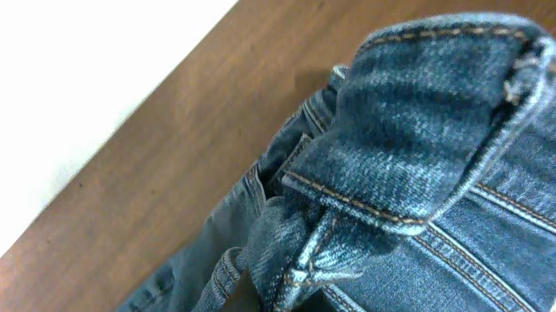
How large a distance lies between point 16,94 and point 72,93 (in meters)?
0.04

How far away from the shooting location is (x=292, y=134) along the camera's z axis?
0.23 meters

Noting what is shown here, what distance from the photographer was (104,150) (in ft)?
0.99

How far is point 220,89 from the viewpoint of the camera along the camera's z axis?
0.894 ft

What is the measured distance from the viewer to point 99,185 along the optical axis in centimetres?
29.4

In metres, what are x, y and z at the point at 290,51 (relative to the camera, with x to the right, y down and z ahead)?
(0.012, -0.095, 0.258)

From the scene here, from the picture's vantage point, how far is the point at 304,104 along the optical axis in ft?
0.75

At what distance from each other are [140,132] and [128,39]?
89 mm

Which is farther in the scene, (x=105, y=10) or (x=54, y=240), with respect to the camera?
(x=54, y=240)

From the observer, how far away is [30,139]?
253 mm

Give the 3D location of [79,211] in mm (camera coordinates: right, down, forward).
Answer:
(-208, 58, 297)

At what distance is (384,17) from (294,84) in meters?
0.09

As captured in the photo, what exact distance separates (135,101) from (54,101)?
0.234 feet

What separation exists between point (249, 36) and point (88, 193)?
0.763ft

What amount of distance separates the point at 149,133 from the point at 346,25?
0.703 feet

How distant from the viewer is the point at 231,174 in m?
0.26

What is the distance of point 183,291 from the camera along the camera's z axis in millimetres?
246

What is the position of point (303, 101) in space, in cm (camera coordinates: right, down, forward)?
(2.2, -4.7, 24.6)

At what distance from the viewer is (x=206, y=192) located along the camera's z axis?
25.9 cm

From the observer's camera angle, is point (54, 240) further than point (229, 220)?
Yes
